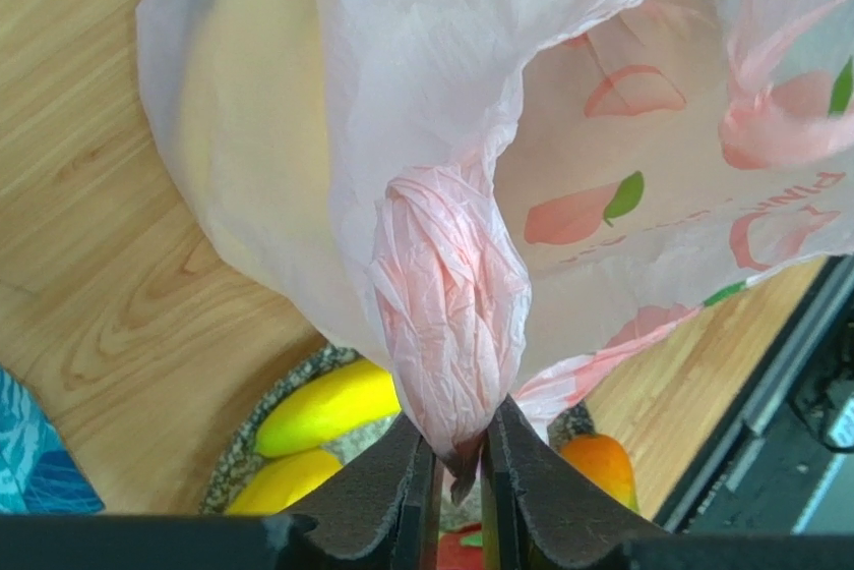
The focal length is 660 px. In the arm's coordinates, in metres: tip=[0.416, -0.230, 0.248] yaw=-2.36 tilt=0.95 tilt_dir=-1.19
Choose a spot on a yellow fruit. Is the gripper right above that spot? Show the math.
Yellow fruit: at (346, 398)
Spot straight below the gripper: (257, 338)
Gap right in the image ≈ 0.037 m
Gap up in the image ≈ -0.030 m
Image right, in the arm's axes = (cos(yaw), sin(yaw)) = (cos(-2.36), sin(-2.36)) = (-0.710, -0.704)
Image up, in the arm's axes = (-sin(yaw), cos(yaw)) = (0.704, -0.710)
Move = gap right × image right + gap up × image up = 0.037 × (-0.710, -0.704) + (-0.030) × (0.704, -0.710) = (-0.047, -0.005) m
Goal = tip + move = (0.416, -0.230) + (-0.047, -0.005) = (0.369, -0.235) m
Distance to move = √((-0.047)² + (-0.005)²) = 0.047 m
Lined up (within 0.02 m)? 0.047 ≥ 0.02, so no
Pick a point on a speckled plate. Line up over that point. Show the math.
Speckled plate: at (241, 461)
Spot straight below the gripper: (257, 338)
Gap right in the image ≈ -0.012 m
Gap up in the image ≈ -0.062 m
Image right, in the arm's axes = (cos(yaw), sin(yaw)) = (cos(-2.36), sin(-2.36)) = (-0.710, -0.704)
Image up, in the arm's axes = (-sin(yaw), cos(yaw)) = (0.704, -0.710)
Move = gap right × image right + gap up × image up = -0.012 × (-0.710, -0.704) + (-0.062) × (0.704, -0.710) = (-0.035, 0.052) m
Goal = tip + move = (0.416, -0.230) + (-0.035, 0.052) = (0.381, -0.178) m
Distance to move = √((-0.035)² + 0.052²) = 0.063 m
Lined up before the move (within 0.02 m)? 0.063 ≥ 0.02, so no
